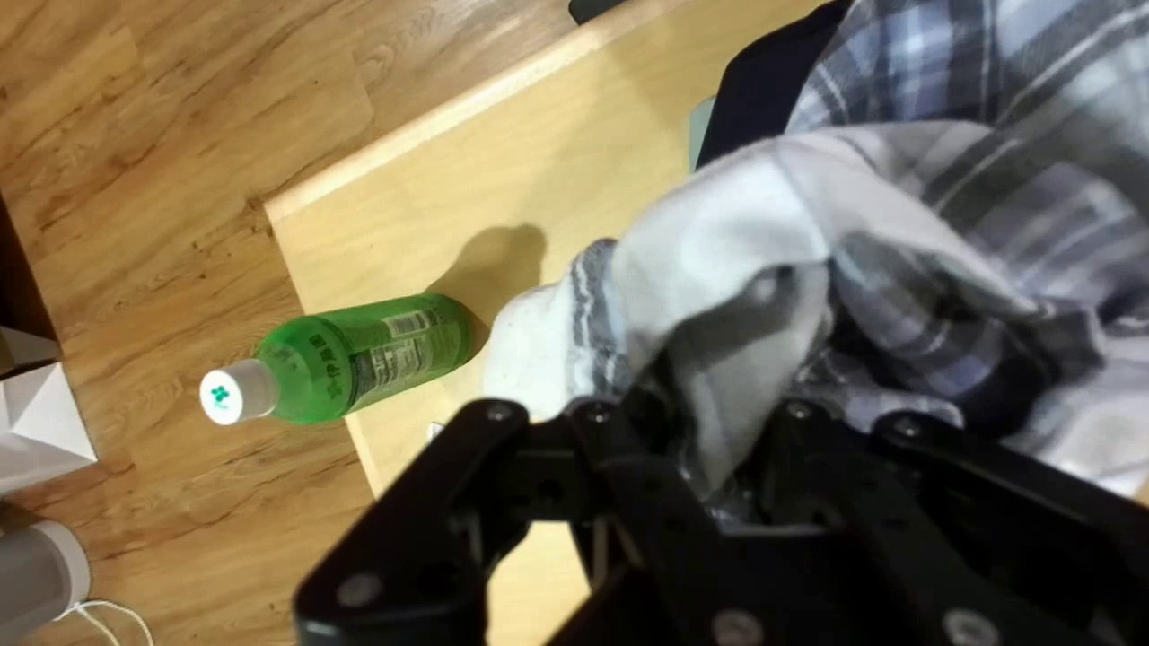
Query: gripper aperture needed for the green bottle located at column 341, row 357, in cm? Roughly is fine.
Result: 6 centimetres
